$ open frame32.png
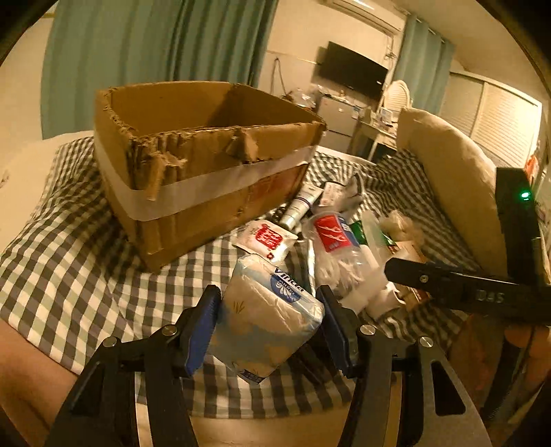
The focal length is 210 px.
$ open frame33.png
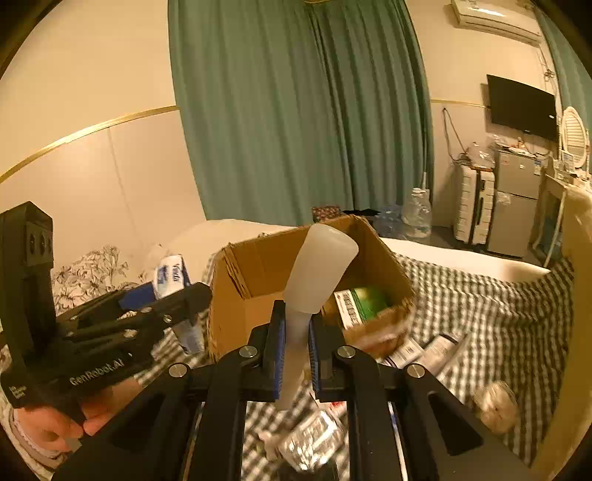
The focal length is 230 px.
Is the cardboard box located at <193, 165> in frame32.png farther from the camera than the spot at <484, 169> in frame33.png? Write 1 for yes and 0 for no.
0

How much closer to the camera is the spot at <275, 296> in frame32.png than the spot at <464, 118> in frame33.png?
1.168 meters

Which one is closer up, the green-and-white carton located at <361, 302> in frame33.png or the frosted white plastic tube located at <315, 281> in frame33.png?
the frosted white plastic tube

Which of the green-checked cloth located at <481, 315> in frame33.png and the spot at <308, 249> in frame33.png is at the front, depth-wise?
the spot at <308, 249> in frame33.png

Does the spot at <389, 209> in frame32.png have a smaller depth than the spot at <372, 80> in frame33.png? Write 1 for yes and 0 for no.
1

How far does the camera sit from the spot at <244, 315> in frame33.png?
about 0.439 meters

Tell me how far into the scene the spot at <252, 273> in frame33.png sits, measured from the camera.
about 0.444 meters

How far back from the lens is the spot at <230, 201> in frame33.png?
about 1.165 meters

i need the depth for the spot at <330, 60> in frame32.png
about 1.452 meters

